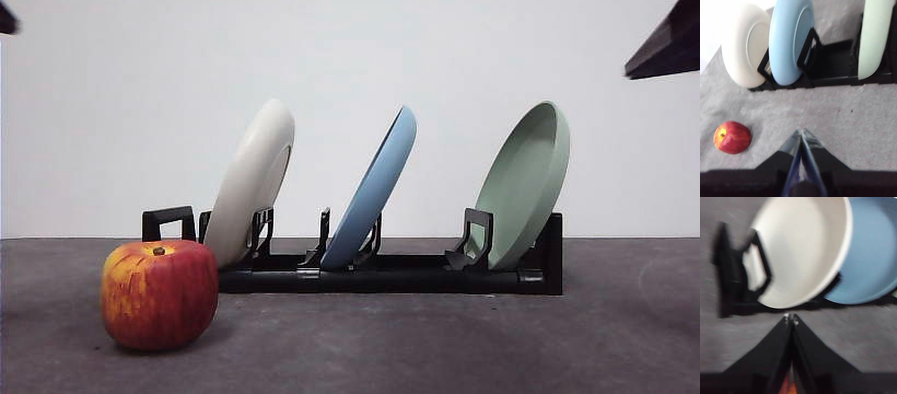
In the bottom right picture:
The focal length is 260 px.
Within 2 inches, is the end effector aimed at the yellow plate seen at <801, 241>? yes
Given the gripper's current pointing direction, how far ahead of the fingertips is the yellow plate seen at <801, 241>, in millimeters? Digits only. 275
